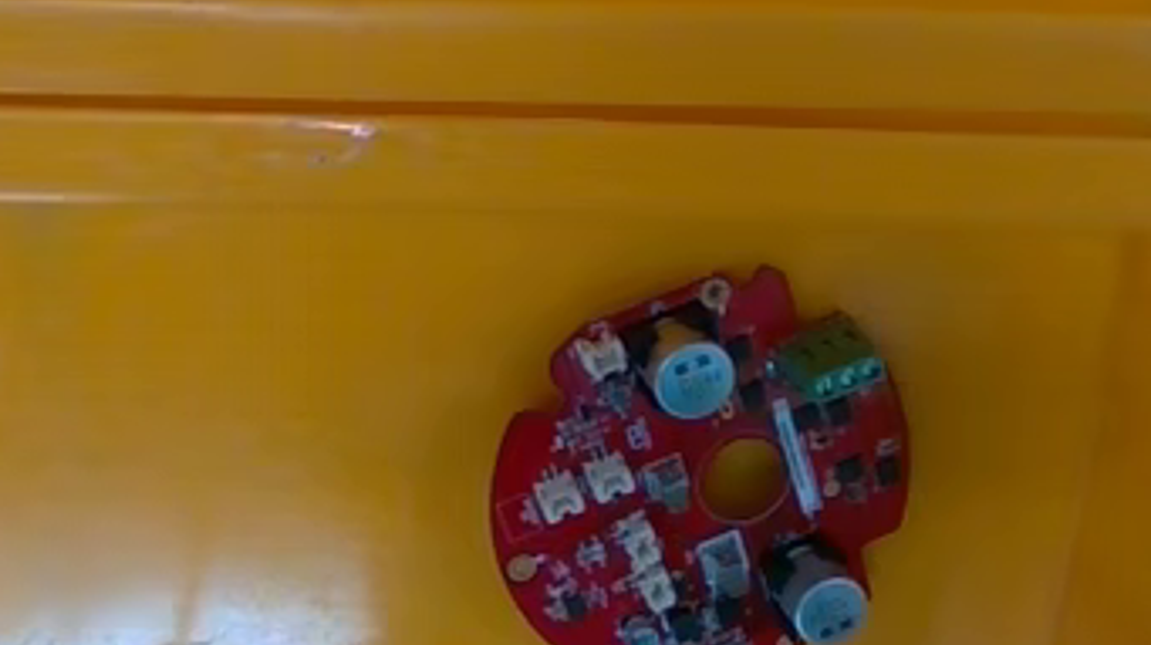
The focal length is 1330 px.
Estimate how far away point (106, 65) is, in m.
0.190
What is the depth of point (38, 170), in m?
0.194
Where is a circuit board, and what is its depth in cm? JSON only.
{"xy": [619, 514], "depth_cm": 27.1}
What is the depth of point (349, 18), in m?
0.189
